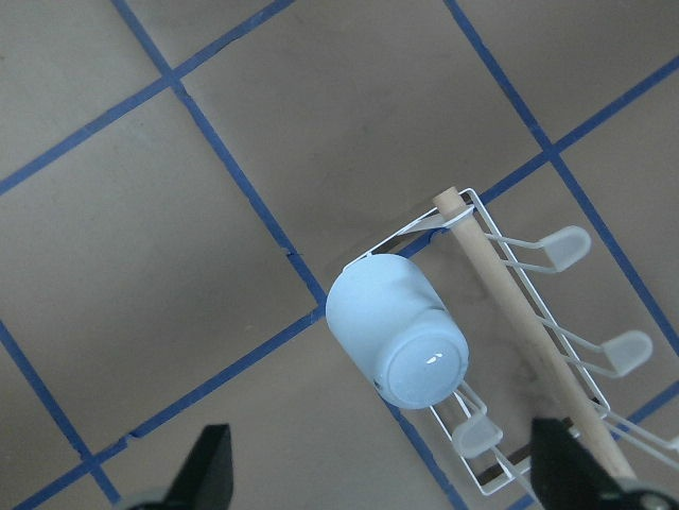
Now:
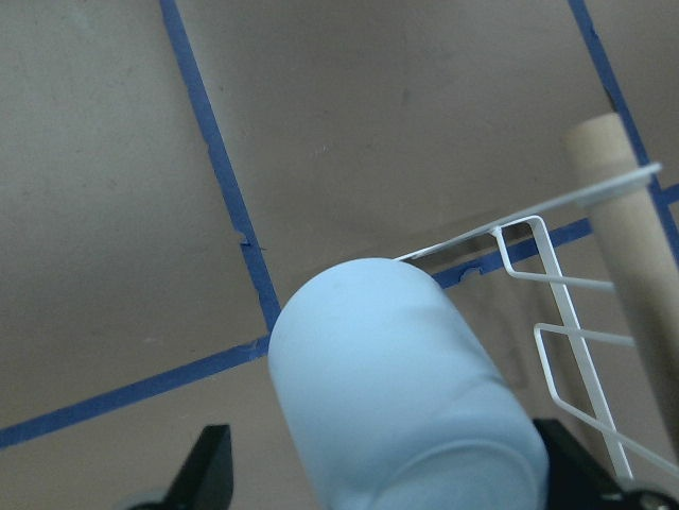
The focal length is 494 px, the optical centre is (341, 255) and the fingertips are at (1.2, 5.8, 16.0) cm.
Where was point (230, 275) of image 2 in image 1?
[285, 276]
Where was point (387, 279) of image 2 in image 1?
[379, 268]
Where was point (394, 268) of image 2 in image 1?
[381, 260]
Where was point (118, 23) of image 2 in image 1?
[167, 133]
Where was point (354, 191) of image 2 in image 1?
[348, 202]
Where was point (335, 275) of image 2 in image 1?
[351, 273]
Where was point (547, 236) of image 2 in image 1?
[479, 199]
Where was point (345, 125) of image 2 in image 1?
[331, 160]
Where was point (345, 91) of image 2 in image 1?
[325, 137]
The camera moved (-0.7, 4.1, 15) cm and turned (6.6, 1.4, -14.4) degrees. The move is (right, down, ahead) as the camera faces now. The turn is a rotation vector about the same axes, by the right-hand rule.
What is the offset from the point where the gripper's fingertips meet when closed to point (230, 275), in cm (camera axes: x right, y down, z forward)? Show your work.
Match in image 1: (285, 276)
Lens distortion: small
Without the rotation = (285, 276) rotated by (-6.6, -1.4, 14.4) degrees = (262, 317)
Parallax in y = 317 − 275 = 42 px
Pixels from centre = 317 − 255 = 62 px
Depth = (focal length × move down − pixels from centre × move ahead) / parallax = (494 × 4.1 − 62 × 15) / 42 = (2025.4 − 930) / 42 = 1095.4 / 42 = 26.1 cm
Right of the camera = (x − centre x) × depth / focal length = (230 − 341) × 26.1 / 494 = -5.9 cm
Down from the camera = (y − centre y) × depth / focal length = (275 − 255) × 26.1 / 494 = 1.1 cm
Offset = (right, down, depth) − fingertips = (-5.9, 1.1, 26.1) − (1.2, 5.8, 16.0) = (-7.1, -4.7, 10.1) cm
Between the fingers? no
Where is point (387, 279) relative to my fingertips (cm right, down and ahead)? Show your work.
Match in image 1: (379, 268)
Lens distortion: small
Without the rotation = (379, 268) rotated by (-6.6, -1.4, 14.4) degrees = (356, 332)
Parallax in y = 332 − 279 = 53 px
Pixels from centre = 332 − 255 = 77 px
Depth = (focal length × move down − pixels from centre × move ahead) / parallax = (494 × 4.1 − 77 × 15) / 53 = (2025.4 − 1155) / 53 = 870.4 / 53 = 16.4 cm
Right of the camera = (x − centre x) × depth / focal length = (387 − 341) × 16.4 / 494 = 1.5 cm
Down from the camera = (y − centre y) × depth / focal length = (279 − 255) × 16.4 / 494 = 0.8 cm
Offset = (right, down, depth) − fingertips = (1.5, 0.8, 16.4) − (1.2, 5.8, 16.0) = (0.3, -5.0, 0.4) cm
Between the fingers? no
